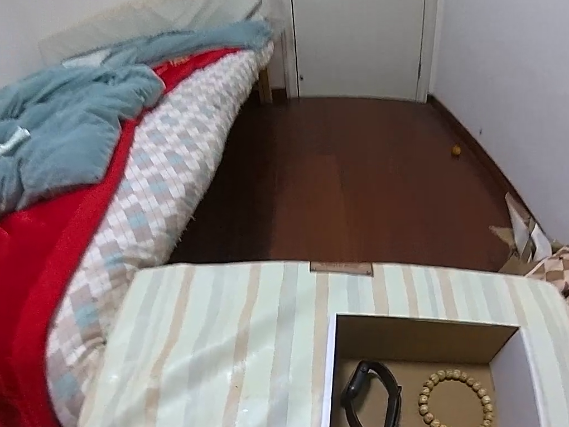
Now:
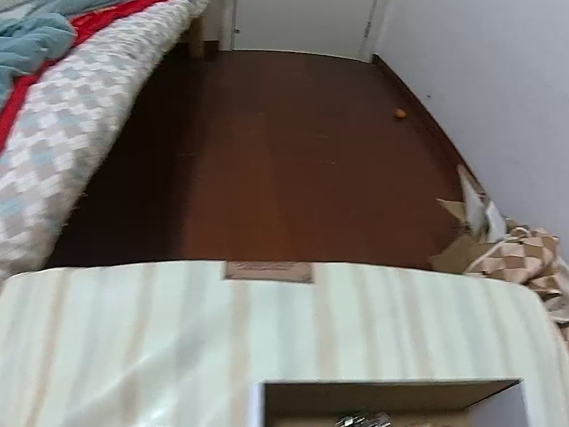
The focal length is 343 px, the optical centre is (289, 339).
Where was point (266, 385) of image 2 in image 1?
[337, 316]
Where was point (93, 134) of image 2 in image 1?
[197, 171]
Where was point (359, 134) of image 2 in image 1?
[420, 172]
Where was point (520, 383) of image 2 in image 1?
[519, 329]
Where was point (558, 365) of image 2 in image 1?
out of view
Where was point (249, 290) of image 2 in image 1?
[327, 278]
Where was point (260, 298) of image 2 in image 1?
[335, 284]
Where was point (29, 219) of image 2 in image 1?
[153, 231]
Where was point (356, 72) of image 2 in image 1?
[413, 113]
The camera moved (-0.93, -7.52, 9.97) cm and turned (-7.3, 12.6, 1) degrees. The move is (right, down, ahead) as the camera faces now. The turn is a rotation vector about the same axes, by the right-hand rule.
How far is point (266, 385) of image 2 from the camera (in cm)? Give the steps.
In image 1: (337, 316)
Lens distortion: small
With the camera's turn undone = (337, 316) rotated by (7.3, -12.6, -1) degrees = (260, 271)
Parallax in y = 271 - 385 = -114 px
Pixels from centre = 271 - 339 = -68 px
Depth = (focal length · move down - pixels from centre · move ahead) / parallax = (343 · (-7.52) - (-68) · 9.97) / (-114) = (-2579.36 - (-677.96)) / (-114) = -1901.4 / (-114) = 16.7 cm
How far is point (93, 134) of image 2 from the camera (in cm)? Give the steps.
In image 1: (197, 171)
Lens distortion: too large to triangulate
Depth ≈ 36.2 cm
